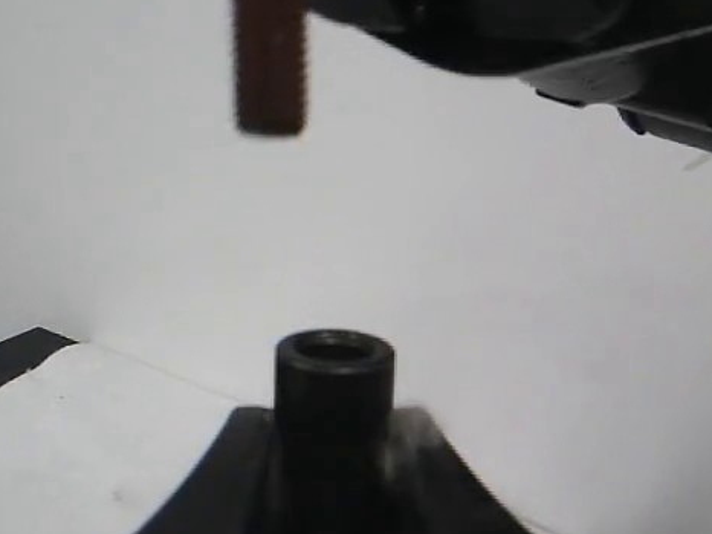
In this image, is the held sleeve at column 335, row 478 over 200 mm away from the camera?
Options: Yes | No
No
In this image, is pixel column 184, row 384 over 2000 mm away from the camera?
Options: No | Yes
No
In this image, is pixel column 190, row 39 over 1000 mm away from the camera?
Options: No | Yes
No
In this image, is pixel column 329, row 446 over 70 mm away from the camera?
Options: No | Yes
Yes
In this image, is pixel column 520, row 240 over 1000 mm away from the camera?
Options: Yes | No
No
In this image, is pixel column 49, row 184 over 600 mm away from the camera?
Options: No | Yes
Yes
